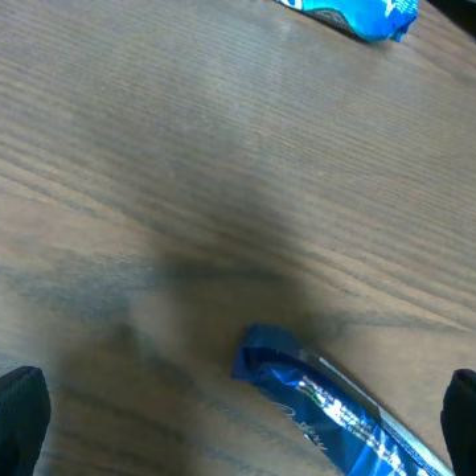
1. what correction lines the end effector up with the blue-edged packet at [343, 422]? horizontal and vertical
right by 44 mm, down by 77 mm
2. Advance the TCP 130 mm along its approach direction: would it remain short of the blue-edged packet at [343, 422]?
no
